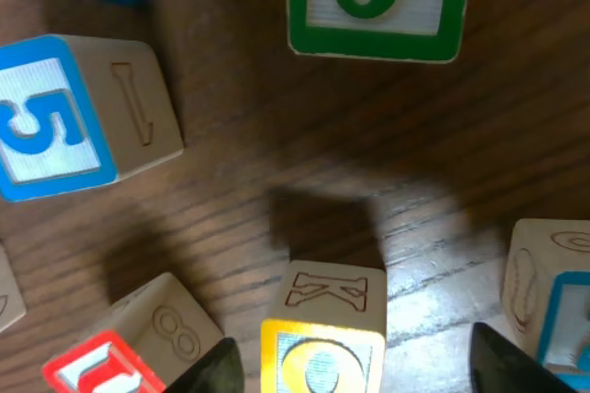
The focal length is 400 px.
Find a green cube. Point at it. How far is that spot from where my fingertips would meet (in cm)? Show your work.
Where the fingertips would meet: at (342, 365), depth ≈ 9.5 cm
Green cube: at (392, 30), depth ≈ 6.9 cm
Ahead = object depth - fingertip depth = 6.9 - 9.5 = -2.6 cm
Right of the fingertips ≈ 0.9 cm
Down from the fingertips ≈ -6.8 cm
Distance = sqrt(ahead^2 + right^2 + down^2) = sqrt((-2.6)^2 + 0.9^2 + (-6.8)^2) = 7.3 cm
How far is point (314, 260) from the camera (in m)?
0.12
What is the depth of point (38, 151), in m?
0.08
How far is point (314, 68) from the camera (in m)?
0.10
